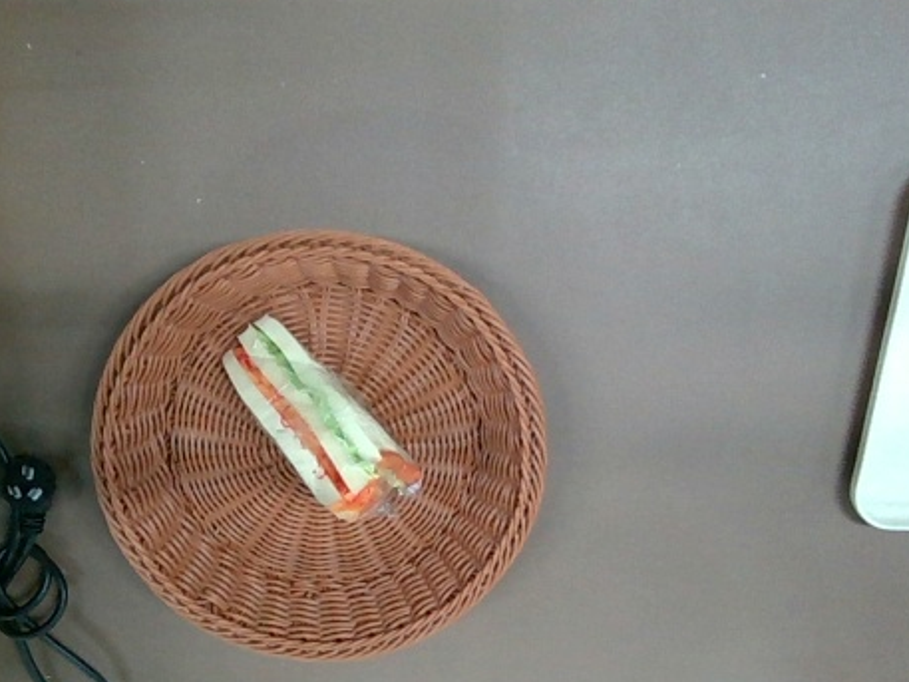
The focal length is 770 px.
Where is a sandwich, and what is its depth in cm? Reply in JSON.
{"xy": [317, 416], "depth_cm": 46.2}
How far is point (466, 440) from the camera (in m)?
0.55
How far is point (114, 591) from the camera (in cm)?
58.9
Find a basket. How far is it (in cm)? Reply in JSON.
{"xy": [176, 535], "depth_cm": 54.4}
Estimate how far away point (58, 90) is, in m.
0.49
